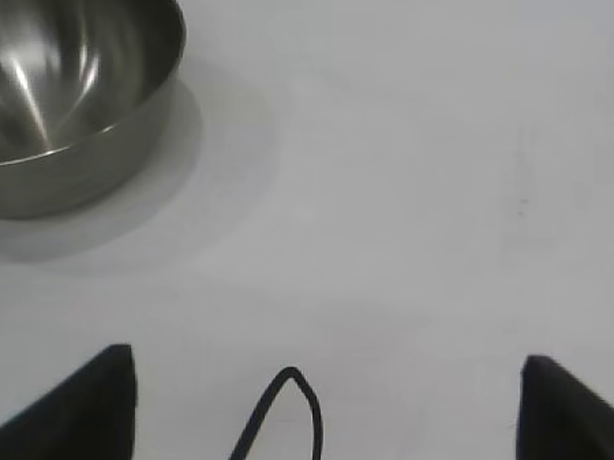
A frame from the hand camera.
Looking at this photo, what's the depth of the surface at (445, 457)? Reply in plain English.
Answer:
That's 33.5 centimetres.
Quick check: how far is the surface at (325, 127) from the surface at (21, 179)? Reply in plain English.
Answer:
21.6 centimetres
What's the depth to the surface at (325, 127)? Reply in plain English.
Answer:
It's 49.9 centimetres away.
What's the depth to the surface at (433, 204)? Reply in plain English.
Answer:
I'd estimate 44.9 centimetres.
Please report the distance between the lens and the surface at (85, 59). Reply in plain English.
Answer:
The depth is 49.3 centimetres.
